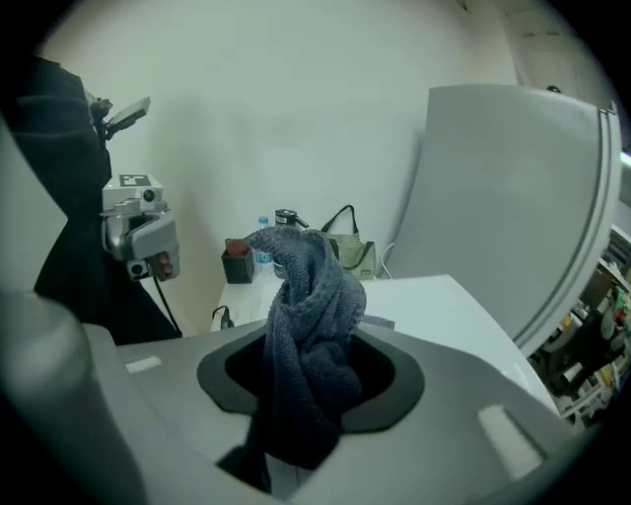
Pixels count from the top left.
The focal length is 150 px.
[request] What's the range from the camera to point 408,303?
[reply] 15.3 centimeters
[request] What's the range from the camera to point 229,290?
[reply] 47.5 centimeters
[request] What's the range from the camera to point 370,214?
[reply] 58.1 centimeters
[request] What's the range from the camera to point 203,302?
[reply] 63.2 centimeters
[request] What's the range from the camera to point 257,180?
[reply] 44.5 centimeters
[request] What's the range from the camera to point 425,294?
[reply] 16.7 centimeters
